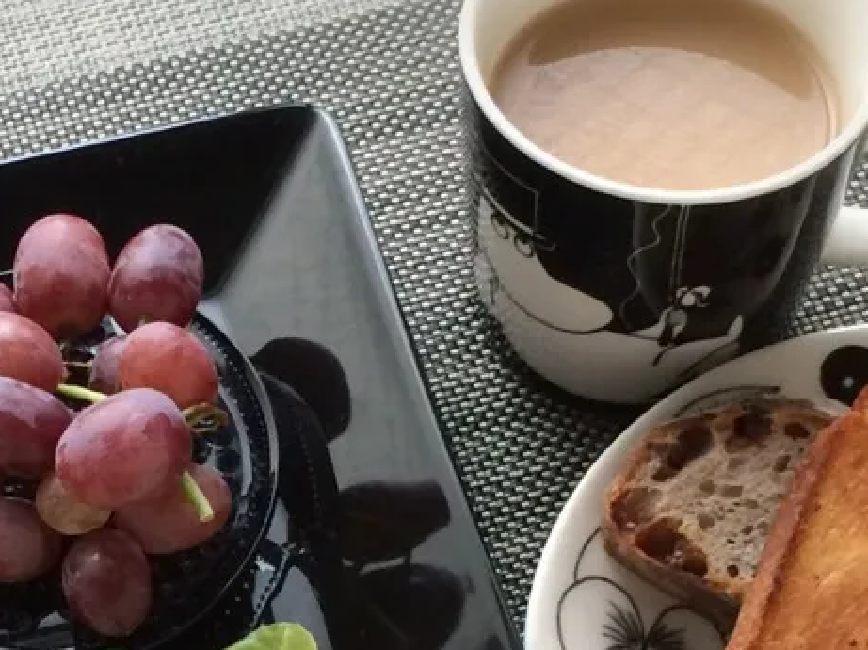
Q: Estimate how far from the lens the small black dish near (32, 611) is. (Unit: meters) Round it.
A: 0.53m
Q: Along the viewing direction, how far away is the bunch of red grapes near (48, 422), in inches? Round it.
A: 20in
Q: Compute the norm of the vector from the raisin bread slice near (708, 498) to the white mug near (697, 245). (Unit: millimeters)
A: 50mm
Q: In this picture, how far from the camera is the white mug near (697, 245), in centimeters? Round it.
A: 50cm
